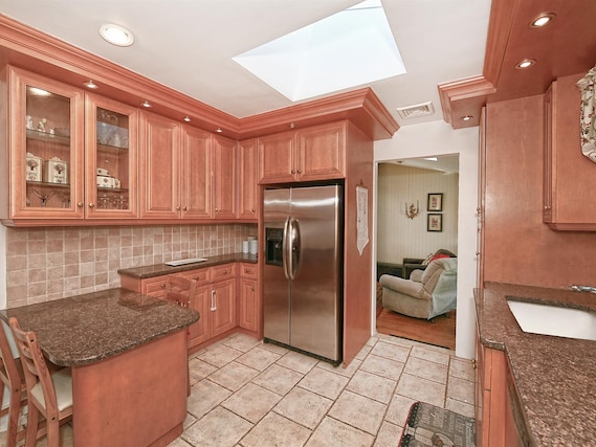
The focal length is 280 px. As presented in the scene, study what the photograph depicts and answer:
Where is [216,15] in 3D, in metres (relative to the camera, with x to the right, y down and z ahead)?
(-0.44, -1.11, 1.48)

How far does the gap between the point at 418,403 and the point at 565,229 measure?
1578 millimetres

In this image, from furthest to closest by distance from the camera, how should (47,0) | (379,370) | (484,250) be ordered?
(379,370) > (484,250) > (47,0)

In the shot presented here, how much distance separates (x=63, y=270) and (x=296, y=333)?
2.16 meters

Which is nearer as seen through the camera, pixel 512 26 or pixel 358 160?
pixel 512 26

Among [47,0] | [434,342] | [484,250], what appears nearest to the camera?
[47,0]

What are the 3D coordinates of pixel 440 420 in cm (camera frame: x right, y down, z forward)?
(98, 136, 197)

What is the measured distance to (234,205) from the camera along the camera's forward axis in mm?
3372

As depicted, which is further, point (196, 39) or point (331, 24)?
point (331, 24)

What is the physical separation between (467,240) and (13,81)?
3.84m

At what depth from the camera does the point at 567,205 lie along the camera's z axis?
179cm

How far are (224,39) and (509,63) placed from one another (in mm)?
1673

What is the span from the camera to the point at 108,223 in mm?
2199

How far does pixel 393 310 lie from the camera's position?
4200mm

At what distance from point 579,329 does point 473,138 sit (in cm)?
188

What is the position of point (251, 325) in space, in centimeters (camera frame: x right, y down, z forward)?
(-55, 120, 329)

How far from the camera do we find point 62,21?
1496 mm

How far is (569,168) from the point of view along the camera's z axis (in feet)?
5.88

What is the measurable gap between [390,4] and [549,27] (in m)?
0.73

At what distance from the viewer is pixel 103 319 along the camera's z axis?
1709mm

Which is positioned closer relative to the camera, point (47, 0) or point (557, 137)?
point (47, 0)

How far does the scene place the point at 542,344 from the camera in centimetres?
117

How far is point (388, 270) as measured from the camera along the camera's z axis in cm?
610
